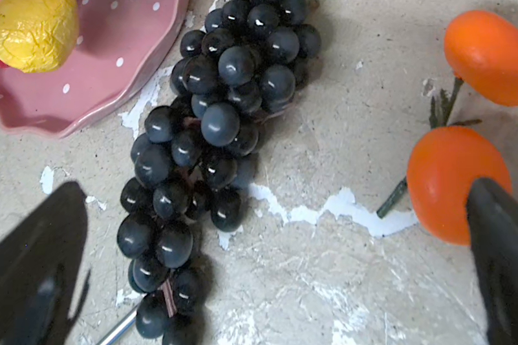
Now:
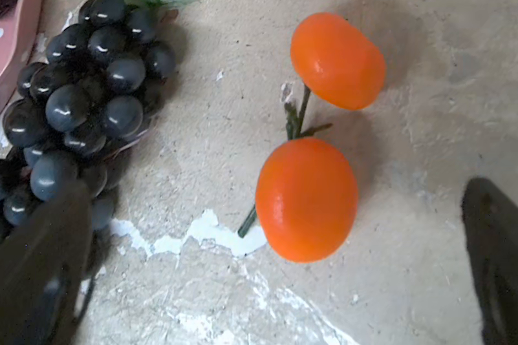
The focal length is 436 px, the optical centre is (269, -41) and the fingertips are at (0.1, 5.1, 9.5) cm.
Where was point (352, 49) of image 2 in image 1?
[513, 47]
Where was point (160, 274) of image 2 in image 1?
[295, 240]
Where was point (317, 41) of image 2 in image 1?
[477, 35]
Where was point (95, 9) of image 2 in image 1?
out of view
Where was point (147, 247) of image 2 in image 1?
[284, 213]
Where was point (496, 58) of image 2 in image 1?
out of view
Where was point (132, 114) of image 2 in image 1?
[287, 82]
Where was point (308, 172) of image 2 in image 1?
[464, 160]
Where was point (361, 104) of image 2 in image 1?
out of view
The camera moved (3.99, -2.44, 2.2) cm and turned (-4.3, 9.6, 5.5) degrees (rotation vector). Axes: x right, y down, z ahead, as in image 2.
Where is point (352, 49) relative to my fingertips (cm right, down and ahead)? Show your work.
In image 1: (513, 47)
Lens distortion: small
Without the rotation = (513, 47) rotated by (4.3, -9.6, -5.5) degrees = (428, -10)
Parallax in x = 428 − 352 = 76 px
Pixels from centre = 428 − 269 = 159 px
Depth = (focal length × move right − pixels from centre × move ahead) / parallax = (436 × 3.99 − 159 × 2.2) / 76 = (1739.64 − 349.8) / 76 = 1389.84 / 76 = 18.3 cm
Right of the camera ≈ 3.5 cm
Down from the camera ≈ 3.5 cm
Offset = (right, down, depth) − fingertips = (3.5, 3.5, 18.3) − (0.1, 5.1, 9.5) = (3.4, -1.6, 8.8) cm
Would closing now pinch that exact spot? no
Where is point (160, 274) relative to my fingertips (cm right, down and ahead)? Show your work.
In image 1: (295, 240)
Lens distortion: small
Without the rotation = (295, 240) rotated by (4.3, -9.6, -5.5) degrees = (246, 195)
Parallax in x = 246 − 160 = 86 px
Pixels from centre = 246 − 269 = -23 px
Depth = (focal length × move right − pixels from centre × move ahead) / parallax = (436 × 3.99 − (-23) × 2.2) / 86 = (1739.64 − (-50.6)) / 86 = 1790.24 / 86 = 20.8 cm
Right of the camera ≈ -5.3 cm
Down from the camera ≈ 14.0 cm
Offset = (right, down, depth) − fingertips = (-5.3, 14.0, 20.8) − (0.1, 5.1, 9.5) = (-5.4, 8.9, 11.3) cm
Would closing now pinch that exact spot? no
